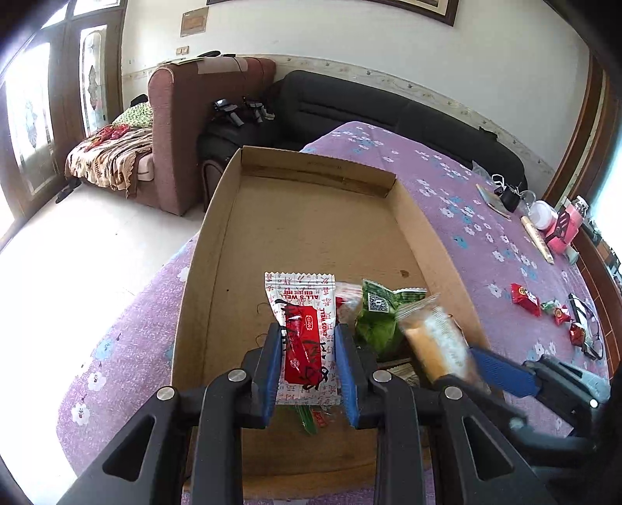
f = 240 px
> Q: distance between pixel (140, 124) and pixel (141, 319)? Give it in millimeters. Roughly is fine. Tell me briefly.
Around 2179 millimetres.
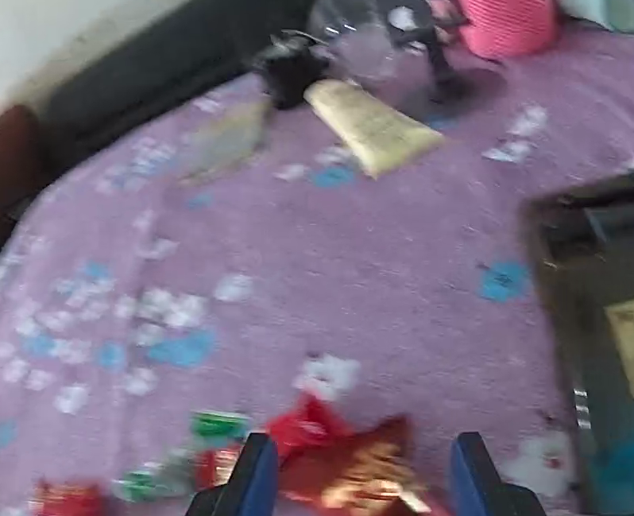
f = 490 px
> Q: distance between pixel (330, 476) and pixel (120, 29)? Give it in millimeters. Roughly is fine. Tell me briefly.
Around 1791 millimetres.
